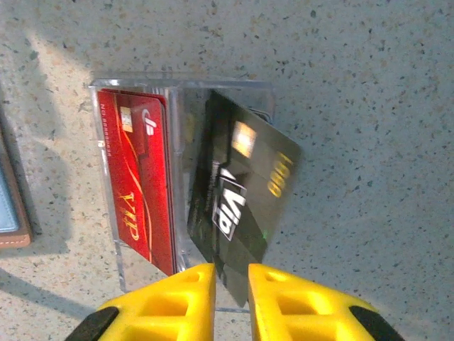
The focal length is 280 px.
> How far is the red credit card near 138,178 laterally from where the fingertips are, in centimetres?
left 4.4 cm
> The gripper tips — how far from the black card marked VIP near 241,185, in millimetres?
about 36 mm
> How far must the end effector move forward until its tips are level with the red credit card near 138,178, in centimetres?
about 4.8 cm
